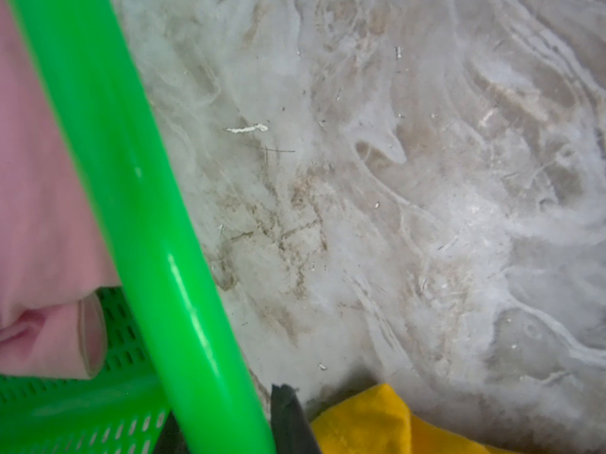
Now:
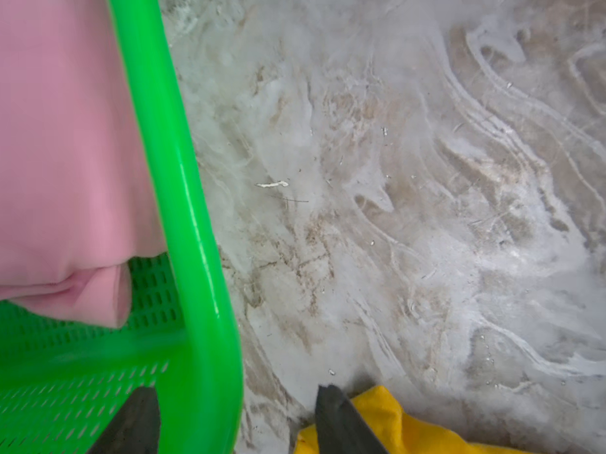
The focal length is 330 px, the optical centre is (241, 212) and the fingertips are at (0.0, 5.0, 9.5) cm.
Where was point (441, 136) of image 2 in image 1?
[473, 58]
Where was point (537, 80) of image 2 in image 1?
out of view
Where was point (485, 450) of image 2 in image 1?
out of view
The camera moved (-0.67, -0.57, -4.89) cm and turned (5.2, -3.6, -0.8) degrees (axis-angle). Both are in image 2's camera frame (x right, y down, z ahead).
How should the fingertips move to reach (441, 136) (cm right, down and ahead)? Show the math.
In image 1: (473, 58)
Lens distortion: small
Without the rotation = (473, 58) rotated by (-5.2, 3.6, 0.8) degrees = (498, 90)
Parallax in x = 498 - 441 = 57 px
Pixels from centre = 498 - 241 = 257 px
Depth = (focal length · move right - pixels from centre · move ahead) / parallax = (330 · (-0.67) - 257 · (-4.89)) / 57 = (-221.1 - (-1256.73)) / 57 = 1035.63 / 57 = 18.2 cm
Right of the camera ≈ 11.0 cm
Down from the camera ≈ -3.9 cm
Offset = (right, down, depth) - fingertips = (11.0, -3.9, 18.2) - (0.0, 5.0, 9.5) = (11.0, -8.9, 8.7) cm
Between the fingers? no
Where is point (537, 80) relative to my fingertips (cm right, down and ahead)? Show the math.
In image 1: out of view, so can't triangulate
Depth by eye ≈ 17.1 cm
Right of the camera ≈ 15.4 cm
Down from the camera ≈ -6.4 cm
Offset = (right, down, depth) - fingertips = (15.4, -6.4, 17.1) - (0.0, 5.0, 9.5) = (15.4, -11.4, 7.6) cm
Between the fingers? no
